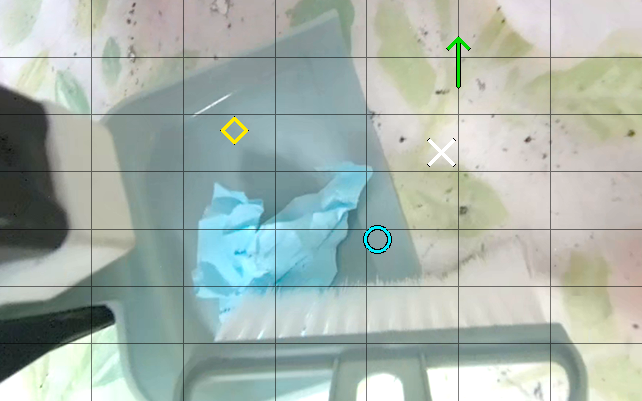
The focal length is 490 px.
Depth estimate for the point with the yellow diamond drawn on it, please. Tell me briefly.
Depth: 21.6cm.
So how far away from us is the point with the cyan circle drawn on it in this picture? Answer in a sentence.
The point with the cyan circle drawn on it sits about 19.1cm away.
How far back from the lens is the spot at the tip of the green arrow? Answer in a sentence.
I'd say 18.0cm.
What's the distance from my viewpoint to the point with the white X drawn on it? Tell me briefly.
About 18.3cm from the camera.
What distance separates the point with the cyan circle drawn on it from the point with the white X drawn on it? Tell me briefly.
About 4.0cm.
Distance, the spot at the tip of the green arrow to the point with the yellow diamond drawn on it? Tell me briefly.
Looks like 10.0cm.
